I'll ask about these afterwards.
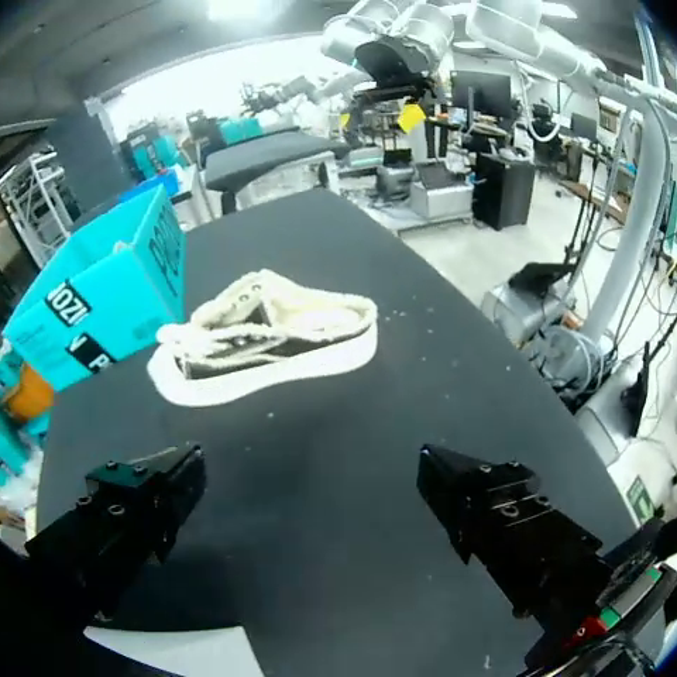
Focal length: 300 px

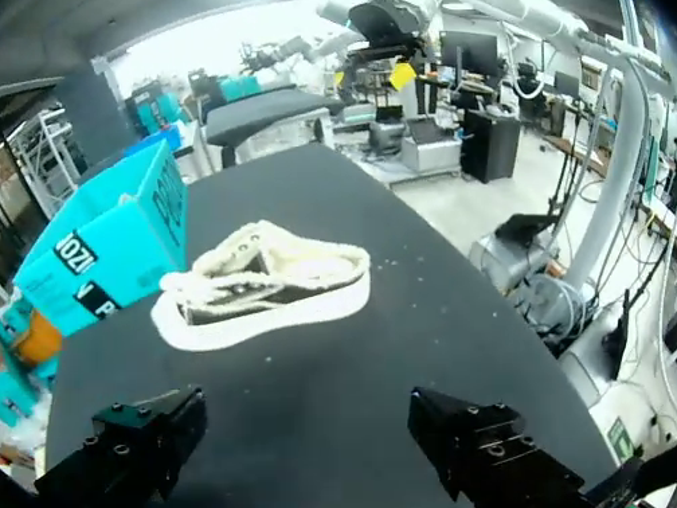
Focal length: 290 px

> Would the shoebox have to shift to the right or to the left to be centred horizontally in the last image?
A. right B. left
A.
